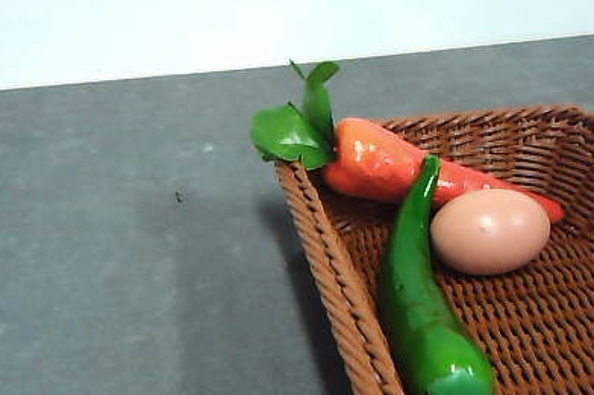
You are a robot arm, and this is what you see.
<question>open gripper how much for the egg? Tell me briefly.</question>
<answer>My estimate is 5.8 cm.</answer>
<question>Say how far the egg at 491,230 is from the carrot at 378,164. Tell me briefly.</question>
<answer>Approximately 7.1 cm.</answer>
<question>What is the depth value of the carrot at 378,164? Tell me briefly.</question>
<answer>Around 36.8 cm.</answer>
